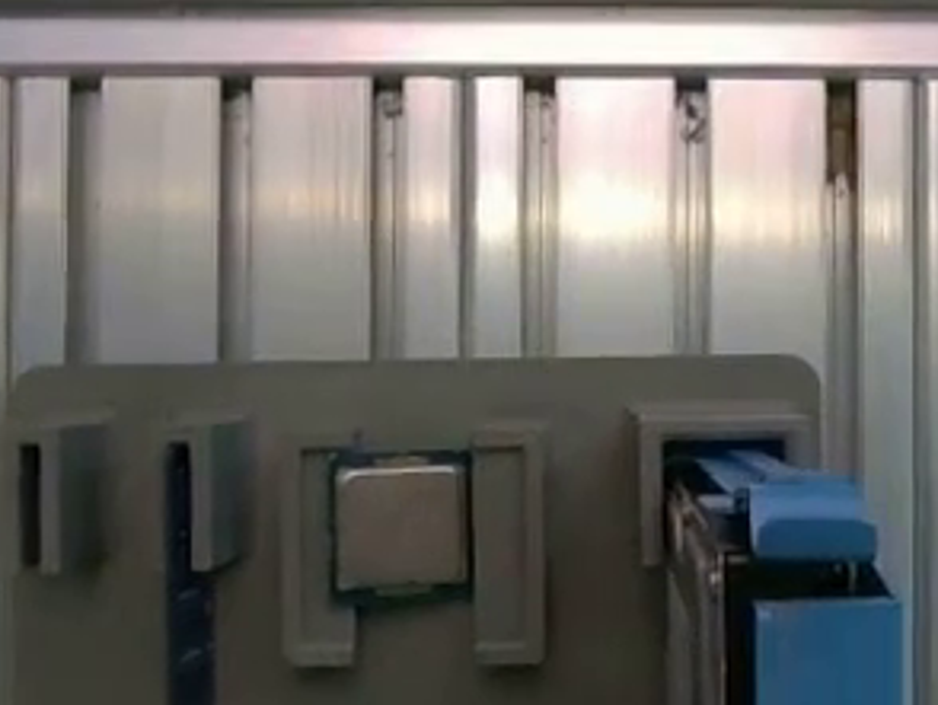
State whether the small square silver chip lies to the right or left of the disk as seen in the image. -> Left.
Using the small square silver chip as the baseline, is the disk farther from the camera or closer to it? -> Closer.
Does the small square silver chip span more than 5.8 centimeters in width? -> No.
